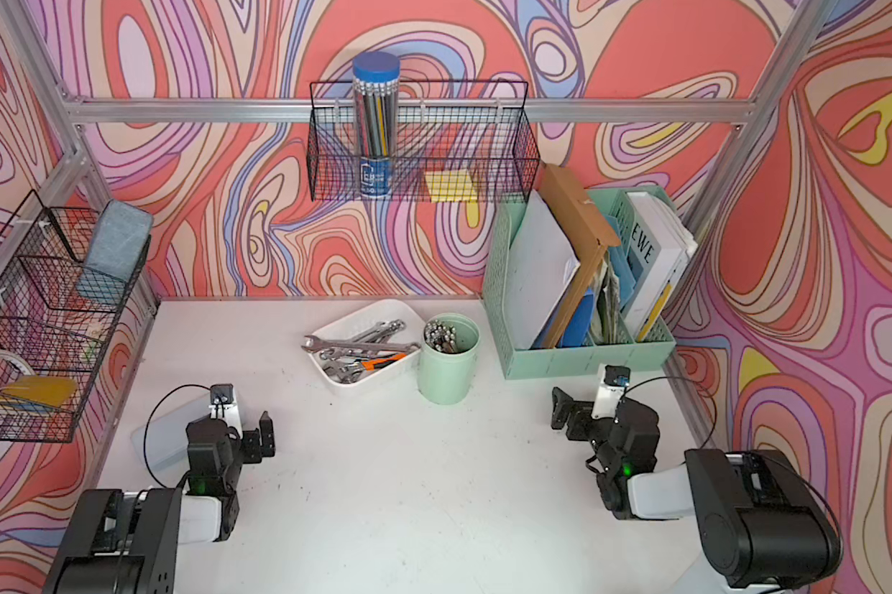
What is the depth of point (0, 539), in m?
0.780
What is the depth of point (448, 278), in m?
1.229
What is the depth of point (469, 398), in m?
1.060
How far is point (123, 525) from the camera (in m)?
0.521
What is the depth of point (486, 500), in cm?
92.0
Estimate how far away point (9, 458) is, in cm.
80.1
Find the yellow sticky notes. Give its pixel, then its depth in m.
(453, 183), 0.922 m
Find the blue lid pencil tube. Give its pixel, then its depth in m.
(374, 140), 0.793 m
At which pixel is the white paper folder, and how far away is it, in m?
(543, 262), 0.971 m
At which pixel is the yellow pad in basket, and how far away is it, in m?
(50, 390), 0.685 m
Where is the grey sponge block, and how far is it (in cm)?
(119, 240), 82.5 cm
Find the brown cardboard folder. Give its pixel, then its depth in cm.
(591, 238), 84.6 cm
